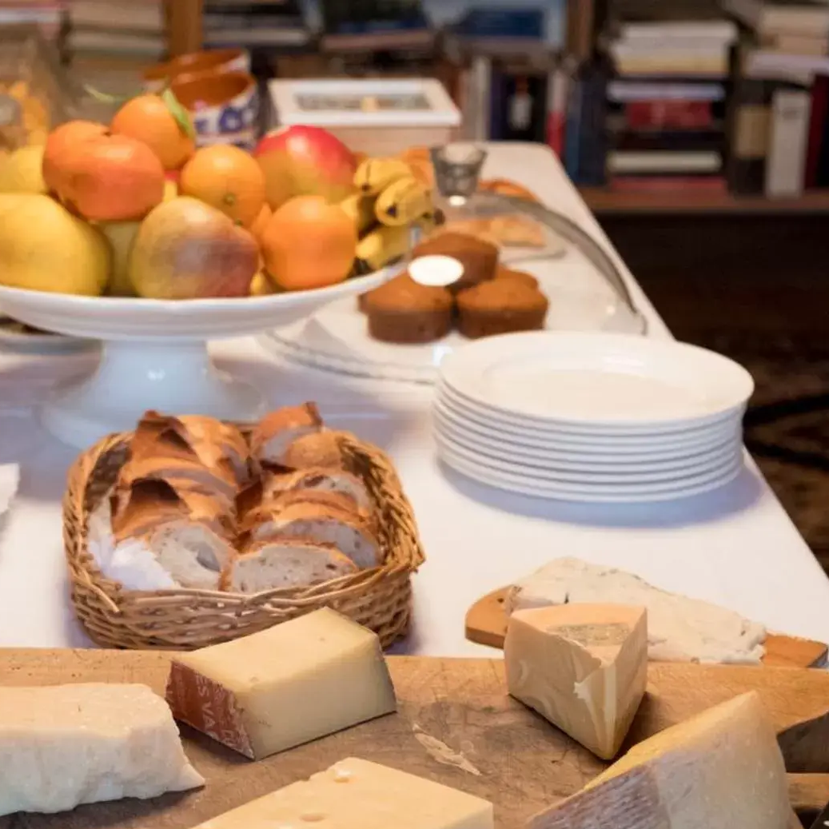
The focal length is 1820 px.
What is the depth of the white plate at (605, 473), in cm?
137.5
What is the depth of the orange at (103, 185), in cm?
142.3
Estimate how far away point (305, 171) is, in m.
1.537
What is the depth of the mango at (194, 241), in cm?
141.7
